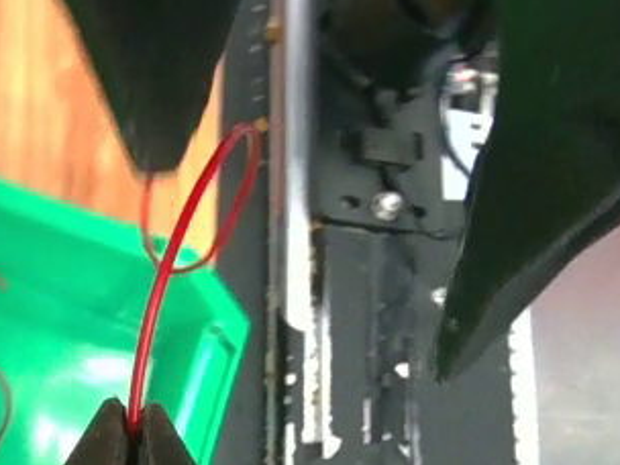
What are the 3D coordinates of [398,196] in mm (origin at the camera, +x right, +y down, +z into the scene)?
(41, -17, 450)

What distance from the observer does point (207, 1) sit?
16.3 cm

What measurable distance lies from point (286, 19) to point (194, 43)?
1.004 ft

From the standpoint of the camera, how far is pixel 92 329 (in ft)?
1.206

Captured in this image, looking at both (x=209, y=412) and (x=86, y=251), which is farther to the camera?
(x=209, y=412)

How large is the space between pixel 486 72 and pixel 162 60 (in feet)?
1.200

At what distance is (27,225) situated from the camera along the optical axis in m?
0.302

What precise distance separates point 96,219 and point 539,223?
0.215 metres

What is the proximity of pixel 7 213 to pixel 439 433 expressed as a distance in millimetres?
232

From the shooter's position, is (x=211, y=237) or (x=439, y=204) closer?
(x=211, y=237)

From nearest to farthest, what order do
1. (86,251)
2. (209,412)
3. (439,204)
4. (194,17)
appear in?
1. (194,17)
2. (86,251)
3. (209,412)
4. (439,204)

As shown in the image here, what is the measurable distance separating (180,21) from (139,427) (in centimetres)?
7.6

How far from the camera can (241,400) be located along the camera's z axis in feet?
1.309

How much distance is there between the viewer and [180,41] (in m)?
0.163

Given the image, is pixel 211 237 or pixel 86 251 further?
pixel 211 237

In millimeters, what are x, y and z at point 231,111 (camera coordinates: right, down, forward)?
(-41, -60, 445)

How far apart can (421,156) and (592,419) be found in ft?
0.512

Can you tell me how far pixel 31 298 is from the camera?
35.9cm

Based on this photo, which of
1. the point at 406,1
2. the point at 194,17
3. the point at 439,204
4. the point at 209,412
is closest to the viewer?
the point at 194,17

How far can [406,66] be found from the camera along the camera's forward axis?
1.444 feet

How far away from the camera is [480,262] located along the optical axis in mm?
127

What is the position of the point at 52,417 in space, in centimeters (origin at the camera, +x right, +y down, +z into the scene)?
(-10.7, 7.6, 34.9)

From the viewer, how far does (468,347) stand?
0.462 feet
